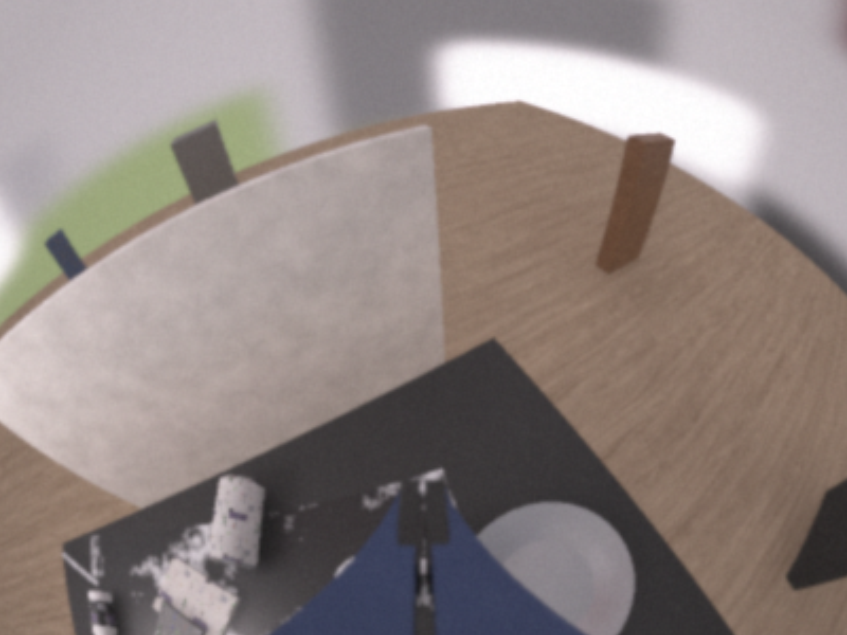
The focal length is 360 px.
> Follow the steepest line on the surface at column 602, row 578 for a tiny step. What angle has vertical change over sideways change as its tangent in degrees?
19°
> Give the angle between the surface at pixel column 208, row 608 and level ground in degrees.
0°
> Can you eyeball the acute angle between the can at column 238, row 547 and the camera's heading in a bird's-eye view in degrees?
2°
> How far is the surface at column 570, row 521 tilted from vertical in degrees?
66°
